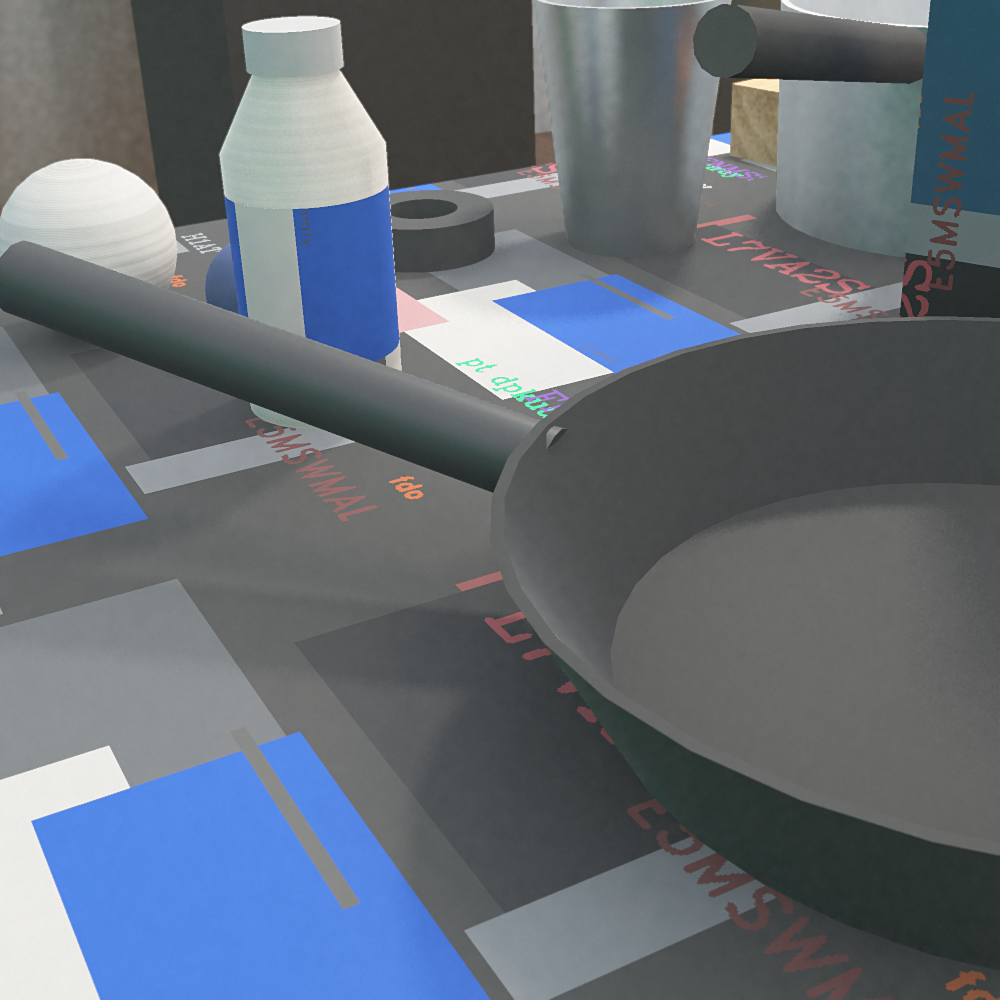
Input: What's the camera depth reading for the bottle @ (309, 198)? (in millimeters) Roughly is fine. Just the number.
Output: 438
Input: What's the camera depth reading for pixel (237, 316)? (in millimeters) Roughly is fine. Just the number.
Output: 390
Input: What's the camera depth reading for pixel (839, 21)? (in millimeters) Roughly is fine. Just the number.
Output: 498
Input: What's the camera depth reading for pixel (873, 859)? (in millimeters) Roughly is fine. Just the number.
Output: 234
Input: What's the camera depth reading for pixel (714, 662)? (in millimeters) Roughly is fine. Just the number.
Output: 336
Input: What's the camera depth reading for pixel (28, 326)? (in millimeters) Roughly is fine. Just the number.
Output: 572
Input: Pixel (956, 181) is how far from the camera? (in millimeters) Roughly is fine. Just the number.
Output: 463
